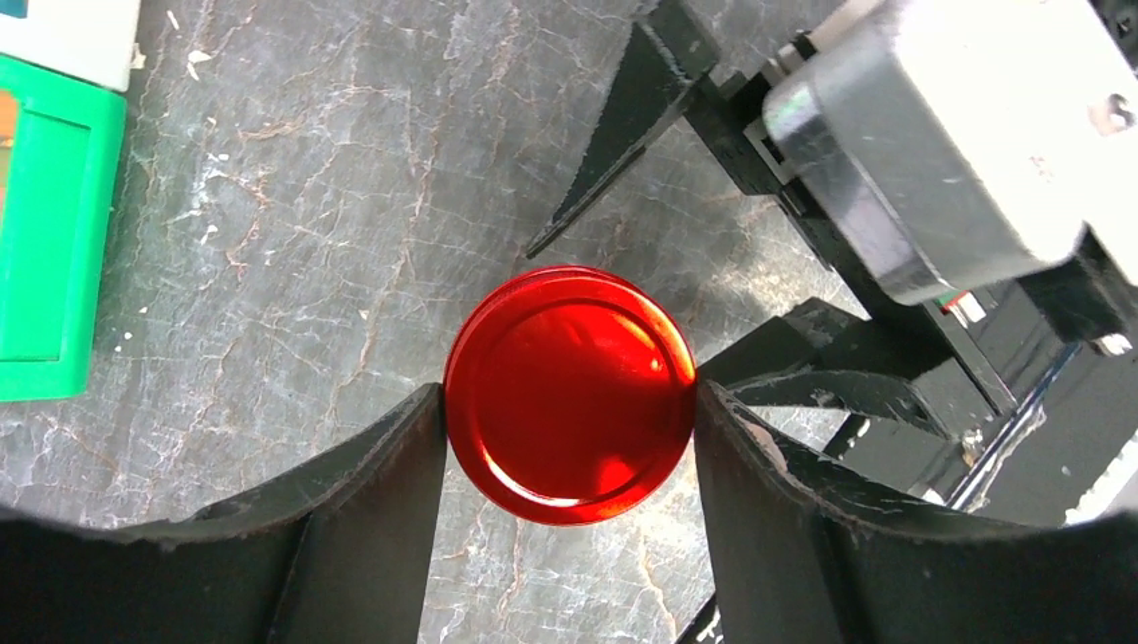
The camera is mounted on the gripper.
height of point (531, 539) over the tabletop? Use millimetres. 0 mm
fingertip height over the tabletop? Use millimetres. 115 mm
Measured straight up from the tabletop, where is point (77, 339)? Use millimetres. 32 mm
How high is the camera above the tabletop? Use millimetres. 262 mm
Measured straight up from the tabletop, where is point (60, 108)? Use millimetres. 43 mm
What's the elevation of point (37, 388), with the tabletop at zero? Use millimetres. 40 mm
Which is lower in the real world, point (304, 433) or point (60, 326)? Point (304, 433)
